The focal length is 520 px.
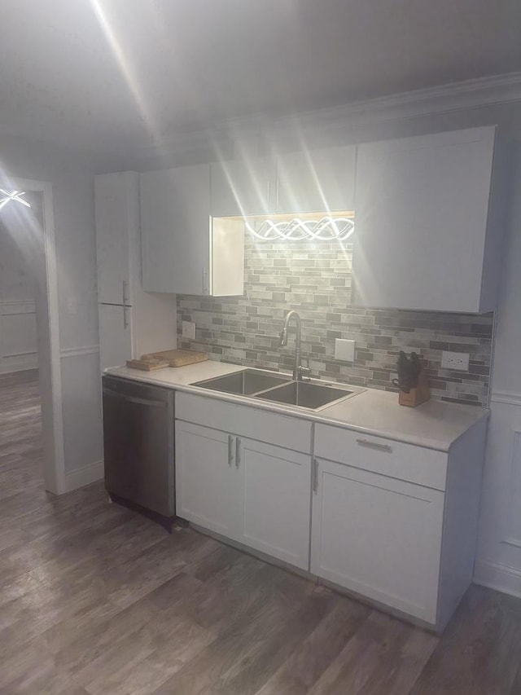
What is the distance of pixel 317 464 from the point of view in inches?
93.1

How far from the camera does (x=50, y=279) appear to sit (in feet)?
10.7

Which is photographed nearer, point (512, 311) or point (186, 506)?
point (512, 311)

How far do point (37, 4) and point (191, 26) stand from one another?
495mm

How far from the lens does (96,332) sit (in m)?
3.57

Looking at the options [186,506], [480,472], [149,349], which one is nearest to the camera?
[480,472]

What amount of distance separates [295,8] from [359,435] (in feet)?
5.22

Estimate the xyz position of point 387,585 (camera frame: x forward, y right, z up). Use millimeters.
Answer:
(2232, 544, -1022)

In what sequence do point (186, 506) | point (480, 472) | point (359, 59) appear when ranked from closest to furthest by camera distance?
point (359, 59) → point (480, 472) → point (186, 506)

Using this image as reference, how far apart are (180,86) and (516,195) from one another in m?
1.60

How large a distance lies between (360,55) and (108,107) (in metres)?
1.34

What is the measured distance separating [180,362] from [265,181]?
124cm

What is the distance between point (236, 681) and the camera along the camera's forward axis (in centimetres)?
194

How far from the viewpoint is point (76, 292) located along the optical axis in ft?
11.2

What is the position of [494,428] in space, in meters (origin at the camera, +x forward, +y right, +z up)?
(2.44, 1.10, -0.38)

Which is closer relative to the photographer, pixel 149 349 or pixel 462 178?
pixel 462 178

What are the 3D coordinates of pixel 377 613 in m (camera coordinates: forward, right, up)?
(2.31, 0.52, -1.18)

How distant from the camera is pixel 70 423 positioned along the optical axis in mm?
3479

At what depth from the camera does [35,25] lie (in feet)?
5.97

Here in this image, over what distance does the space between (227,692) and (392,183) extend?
2139 mm

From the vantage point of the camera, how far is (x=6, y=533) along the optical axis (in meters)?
2.97

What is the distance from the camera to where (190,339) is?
358 cm

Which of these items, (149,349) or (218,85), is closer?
(218,85)
